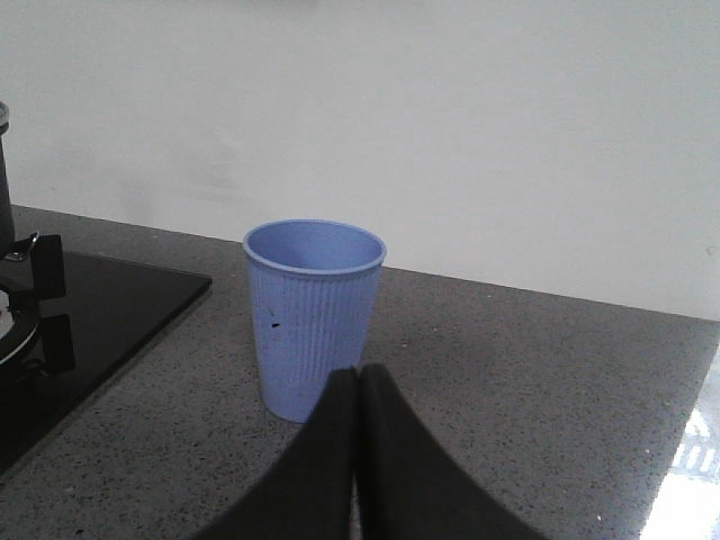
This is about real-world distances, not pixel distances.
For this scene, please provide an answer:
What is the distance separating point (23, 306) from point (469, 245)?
38.2cm

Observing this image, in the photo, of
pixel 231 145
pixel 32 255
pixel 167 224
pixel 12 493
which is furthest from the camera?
pixel 167 224

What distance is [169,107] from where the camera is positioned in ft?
1.807

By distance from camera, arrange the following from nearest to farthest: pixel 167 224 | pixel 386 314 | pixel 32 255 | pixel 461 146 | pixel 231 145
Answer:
pixel 32 255 → pixel 386 314 → pixel 461 146 → pixel 231 145 → pixel 167 224

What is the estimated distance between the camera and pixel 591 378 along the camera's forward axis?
41.3 centimetres

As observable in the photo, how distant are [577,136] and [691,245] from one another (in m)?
0.144

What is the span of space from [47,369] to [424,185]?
1.135 ft

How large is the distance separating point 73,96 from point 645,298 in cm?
59.7

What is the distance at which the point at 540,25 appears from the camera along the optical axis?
460mm

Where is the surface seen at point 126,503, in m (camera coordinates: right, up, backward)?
(-0.115, -0.119, -0.270)

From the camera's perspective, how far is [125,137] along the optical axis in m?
0.570

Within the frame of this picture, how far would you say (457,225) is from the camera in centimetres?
54.1

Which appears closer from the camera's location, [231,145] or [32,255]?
[32,255]

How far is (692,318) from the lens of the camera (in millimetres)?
517

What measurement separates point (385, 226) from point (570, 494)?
314 millimetres

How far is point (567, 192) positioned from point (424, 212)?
0.132m

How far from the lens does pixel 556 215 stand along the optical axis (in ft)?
1.689

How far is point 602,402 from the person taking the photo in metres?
0.386

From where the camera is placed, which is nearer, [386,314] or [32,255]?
[32,255]

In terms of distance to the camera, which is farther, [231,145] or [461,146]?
[231,145]

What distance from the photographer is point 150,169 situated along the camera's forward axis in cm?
57.9

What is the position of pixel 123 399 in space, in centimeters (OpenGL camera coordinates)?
(-14.8, -8.7, -34.0)

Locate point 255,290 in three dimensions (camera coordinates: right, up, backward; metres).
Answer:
(-0.060, -0.018, -0.303)
